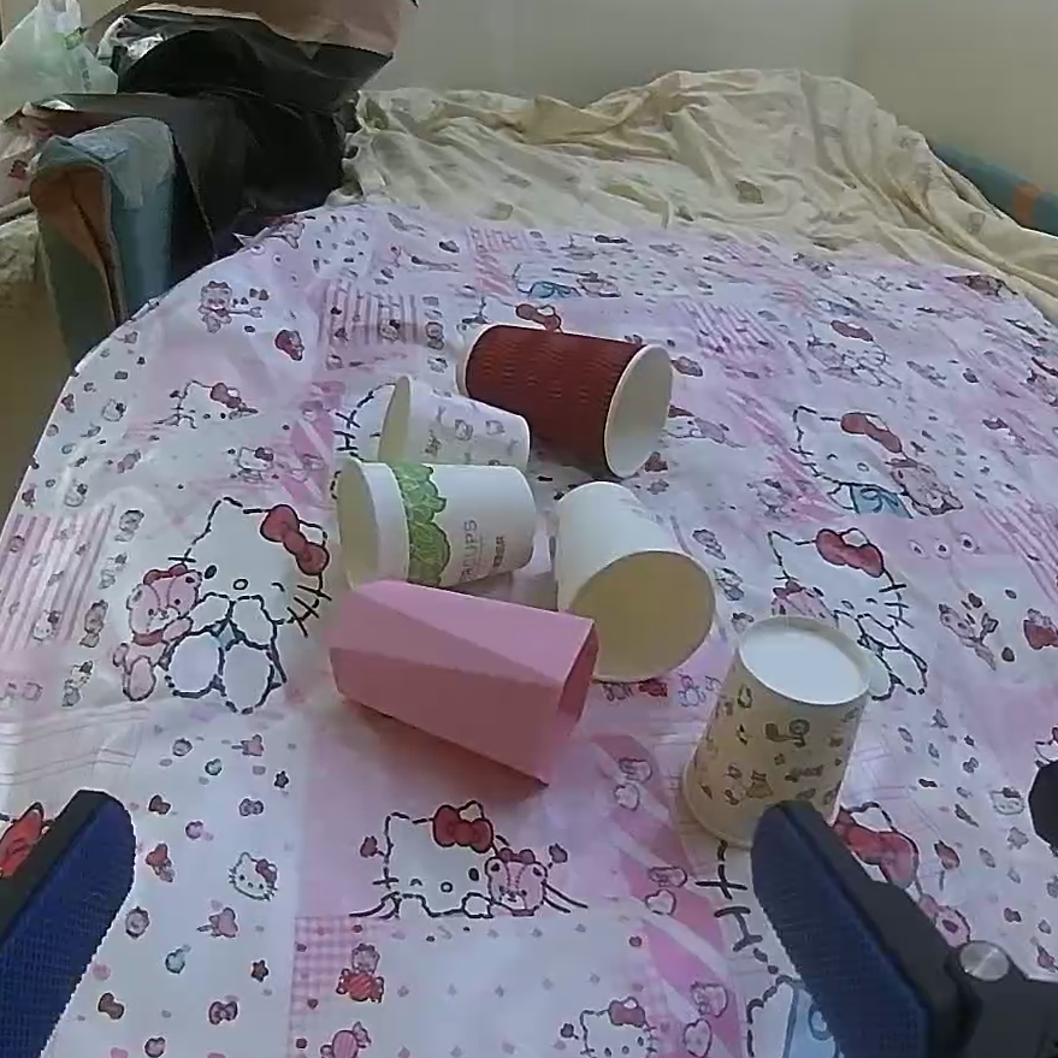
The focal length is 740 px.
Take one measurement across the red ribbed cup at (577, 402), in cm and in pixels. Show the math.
Real size ≈ 13.9 cm
Endpoints: (462, 381), (666, 419)
Size in the image = sqrt((666 - 462)^2 + (419 - 381)^2) = 208 px
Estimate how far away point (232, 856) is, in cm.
24.6
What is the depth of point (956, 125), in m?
1.080
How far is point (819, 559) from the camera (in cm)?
40.4
